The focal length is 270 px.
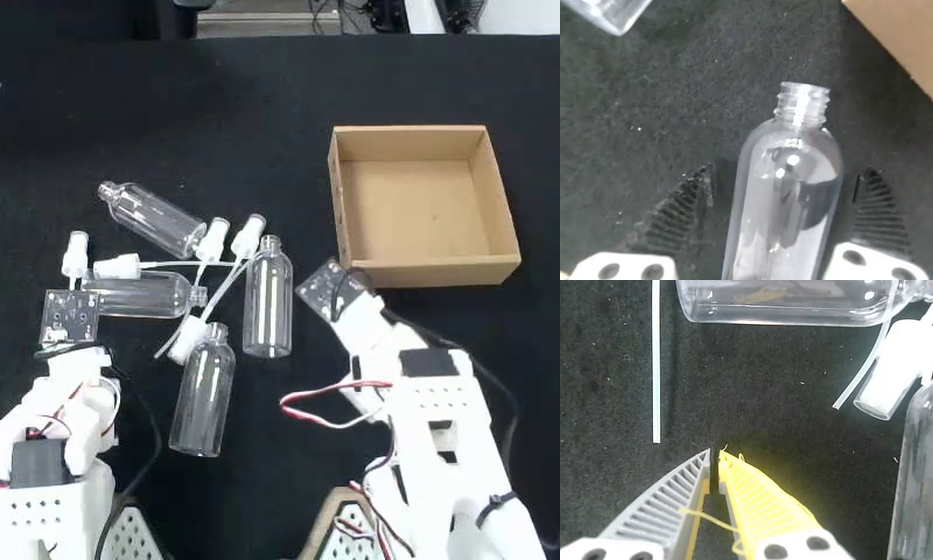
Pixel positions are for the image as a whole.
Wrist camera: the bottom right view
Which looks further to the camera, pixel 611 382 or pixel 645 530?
pixel 611 382

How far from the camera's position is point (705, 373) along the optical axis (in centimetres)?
14.2

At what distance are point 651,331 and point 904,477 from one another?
151 millimetres

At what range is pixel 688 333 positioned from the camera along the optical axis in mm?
143

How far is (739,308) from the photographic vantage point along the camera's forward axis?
0.455 ft

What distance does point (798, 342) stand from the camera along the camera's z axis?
0.450ft

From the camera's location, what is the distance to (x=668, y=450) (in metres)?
0.143

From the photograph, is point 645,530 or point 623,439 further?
point 623,439

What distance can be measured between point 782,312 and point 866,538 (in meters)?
0.122

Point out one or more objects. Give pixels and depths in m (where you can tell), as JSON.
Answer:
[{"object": "thin white tube", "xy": [656, 360], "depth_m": 0.145}, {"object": "black worktop", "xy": [754, 396], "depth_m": 0.141}, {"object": "clear bottle", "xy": [784, 300]}]

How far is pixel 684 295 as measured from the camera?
0.138 m

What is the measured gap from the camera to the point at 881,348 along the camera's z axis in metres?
0.135

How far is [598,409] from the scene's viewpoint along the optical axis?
0.145 meters

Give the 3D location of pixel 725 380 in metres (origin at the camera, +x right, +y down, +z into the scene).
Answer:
(-0.011, -0.021, 0.142)

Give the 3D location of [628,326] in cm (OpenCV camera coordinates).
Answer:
(-6.4, -5.0, 14.5)

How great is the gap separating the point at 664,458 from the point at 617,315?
0.268 ft

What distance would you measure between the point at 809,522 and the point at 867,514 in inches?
2.61
